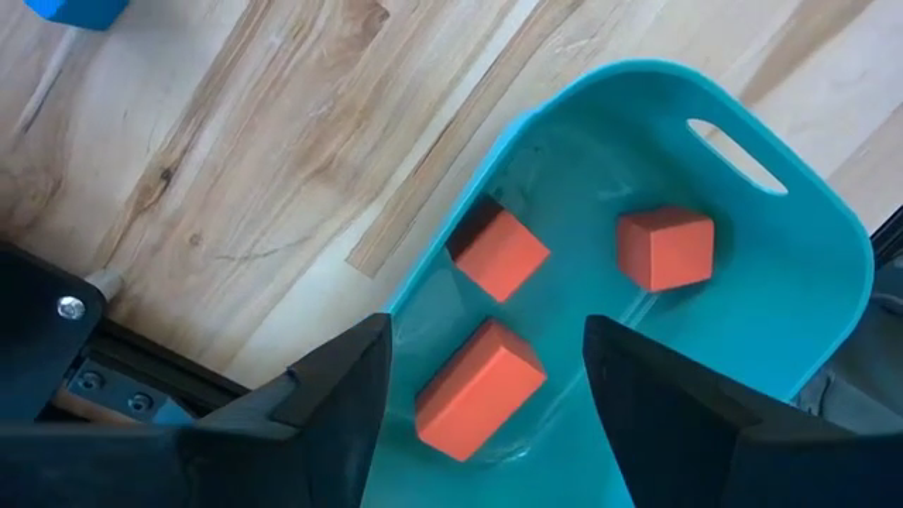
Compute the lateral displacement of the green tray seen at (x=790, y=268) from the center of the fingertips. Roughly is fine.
right by 13cm
